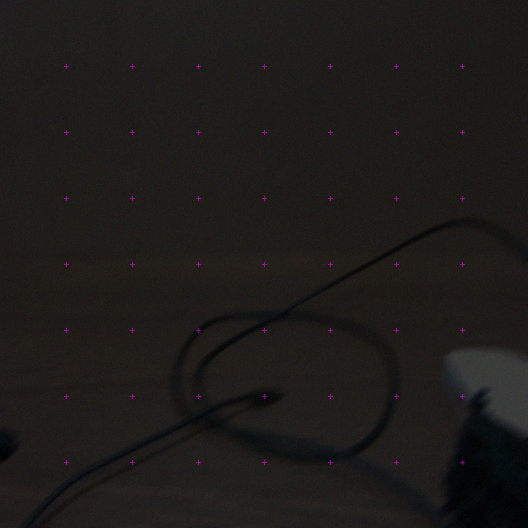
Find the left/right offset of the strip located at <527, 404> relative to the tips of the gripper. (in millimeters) right: 178
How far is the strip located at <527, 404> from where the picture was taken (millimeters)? 283
